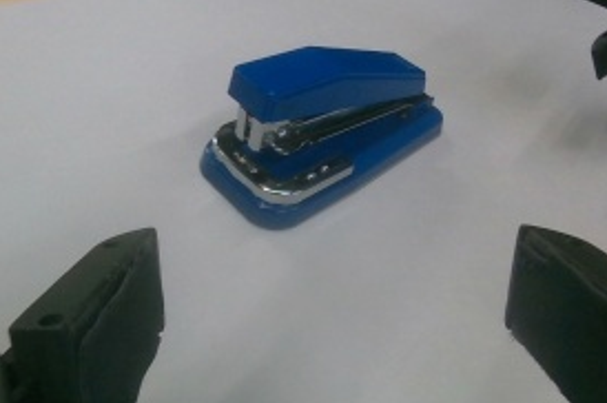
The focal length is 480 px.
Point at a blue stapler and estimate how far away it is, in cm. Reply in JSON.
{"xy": [295, 151], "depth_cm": 20.1}
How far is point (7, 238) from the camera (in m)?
0.17
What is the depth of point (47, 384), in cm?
6.5
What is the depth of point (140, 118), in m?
0.23
